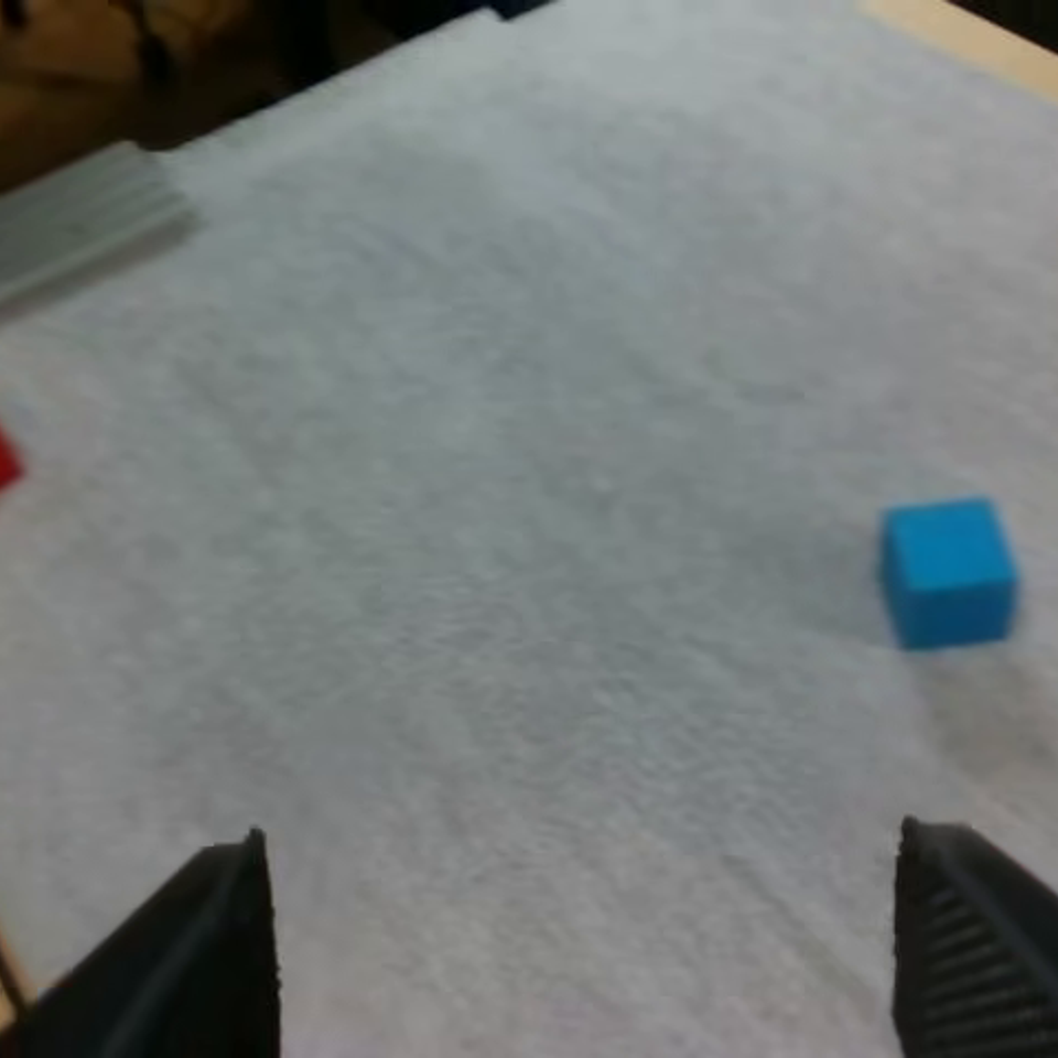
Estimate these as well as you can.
Does dragging the blue cube at pixel column 948, row 567 rightward take it away from the middle of the image? Yes.
To put the blue cube at pixel column 948, row 567 dead centre, is aiming the camera a bit more to the left the correct fix? No.
